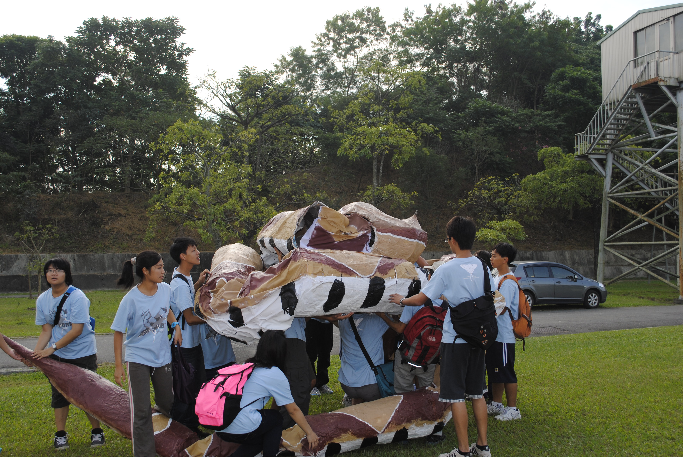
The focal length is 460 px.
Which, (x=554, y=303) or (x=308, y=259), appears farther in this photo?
(x=554, y=303)

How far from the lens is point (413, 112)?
2494 centimetres

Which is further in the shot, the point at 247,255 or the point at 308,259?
the point at 247,255

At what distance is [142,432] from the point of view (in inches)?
140

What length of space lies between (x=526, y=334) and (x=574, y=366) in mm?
2580

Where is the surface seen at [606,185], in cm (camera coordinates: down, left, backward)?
(-174, -1059, -1827)

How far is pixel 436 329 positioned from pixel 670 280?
75.2ft

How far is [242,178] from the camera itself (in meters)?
14.9

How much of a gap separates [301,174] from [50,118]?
12427 millimetres

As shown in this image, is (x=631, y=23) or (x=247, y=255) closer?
(x=247, y=255)

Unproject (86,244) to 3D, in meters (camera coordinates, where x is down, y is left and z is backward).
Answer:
(0.70, 11.33, -20.31)

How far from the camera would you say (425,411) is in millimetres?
4016

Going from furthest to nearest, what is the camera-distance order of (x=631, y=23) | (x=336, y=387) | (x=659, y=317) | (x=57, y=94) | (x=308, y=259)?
(x=57, y=94), (x=631, y=23), (x=659, y=317), (x=336, y=387), (x=308, y=259)

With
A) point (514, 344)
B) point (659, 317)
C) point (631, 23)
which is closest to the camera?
point (514, 344)

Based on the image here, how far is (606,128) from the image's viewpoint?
1719cm

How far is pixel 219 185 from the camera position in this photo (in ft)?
46.4

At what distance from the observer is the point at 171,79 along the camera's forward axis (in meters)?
24.0

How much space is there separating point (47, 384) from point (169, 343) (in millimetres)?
3857

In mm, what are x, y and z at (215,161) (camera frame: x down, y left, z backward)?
(-2220, 4163, -15133)

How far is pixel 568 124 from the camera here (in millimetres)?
26875

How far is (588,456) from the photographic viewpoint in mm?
3783

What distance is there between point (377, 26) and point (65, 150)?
1899 cm

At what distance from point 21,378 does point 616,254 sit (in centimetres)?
1898
